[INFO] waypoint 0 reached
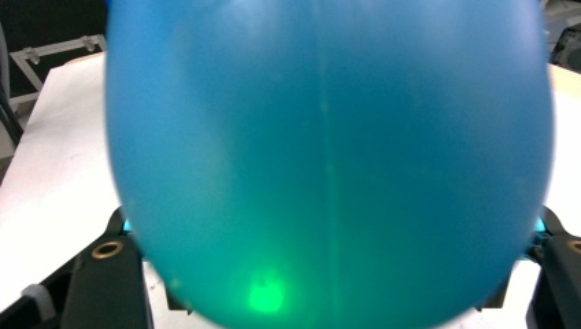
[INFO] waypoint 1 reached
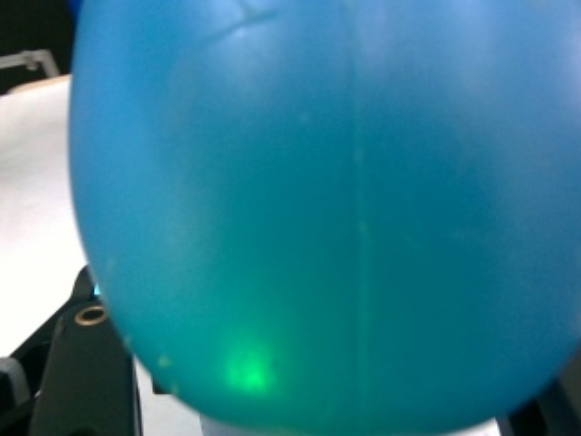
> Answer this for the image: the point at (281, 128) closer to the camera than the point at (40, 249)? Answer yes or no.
Yes
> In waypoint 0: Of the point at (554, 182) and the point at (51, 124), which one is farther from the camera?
point at (51, 124)
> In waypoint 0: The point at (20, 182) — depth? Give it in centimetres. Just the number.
26.1
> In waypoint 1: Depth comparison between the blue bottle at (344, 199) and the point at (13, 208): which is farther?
point at (13, 208)
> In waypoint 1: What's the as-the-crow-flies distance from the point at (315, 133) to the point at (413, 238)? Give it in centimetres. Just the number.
1.6
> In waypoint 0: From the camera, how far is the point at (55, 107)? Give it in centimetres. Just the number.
35.6
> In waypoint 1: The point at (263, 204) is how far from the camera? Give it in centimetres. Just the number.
4.5
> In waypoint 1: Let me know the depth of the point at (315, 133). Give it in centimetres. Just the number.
4.4
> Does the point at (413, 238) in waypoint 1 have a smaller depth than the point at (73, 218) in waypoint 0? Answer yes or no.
Yes
